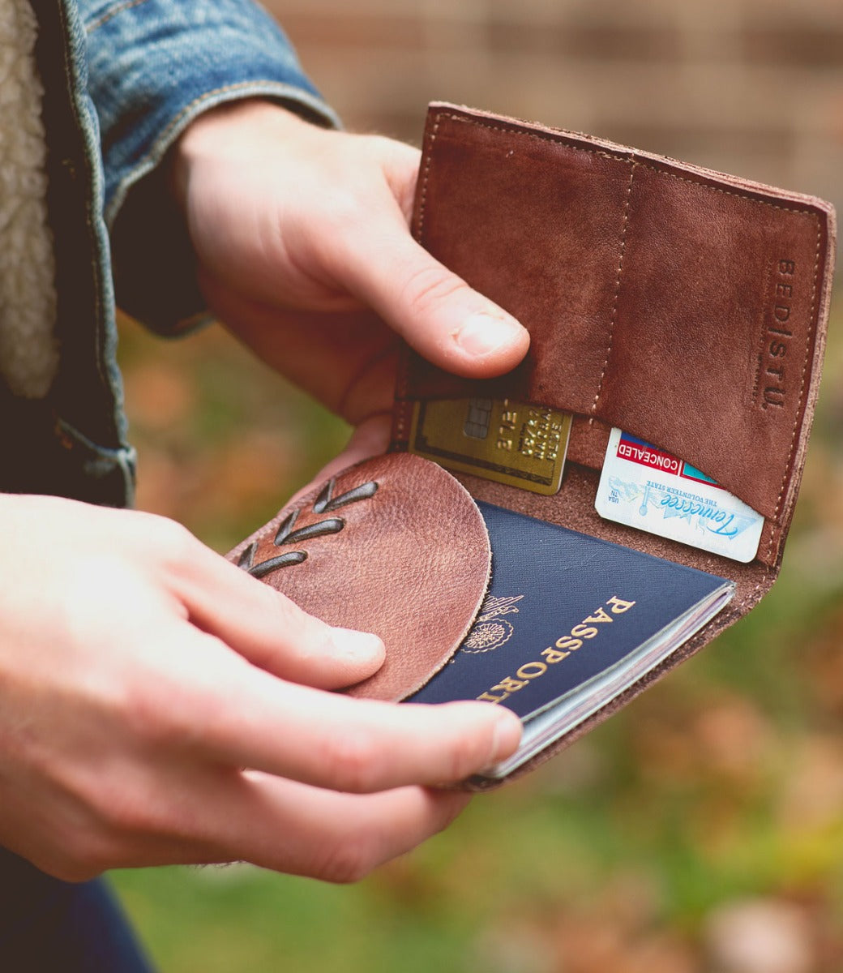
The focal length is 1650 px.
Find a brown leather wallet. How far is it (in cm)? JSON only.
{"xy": [604, 351], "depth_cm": 51.4}
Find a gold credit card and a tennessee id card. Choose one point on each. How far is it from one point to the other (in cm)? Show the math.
Gold credit card: at (494, 439), depth ≈ 53.9 cm
Tennessee id card: at (673, 499), depth ≈ 50.5 cm
Gap across the image ≈ 5.7 cm
Depth gap = 53.9 − 50.5 = 3.4 cm
Total distance = √(gap across the image² + depth gap²) = √(5.7² + 3.4²) = 6.6 cm
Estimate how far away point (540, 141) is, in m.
0.512
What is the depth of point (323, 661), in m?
0.445
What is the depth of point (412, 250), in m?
0.540
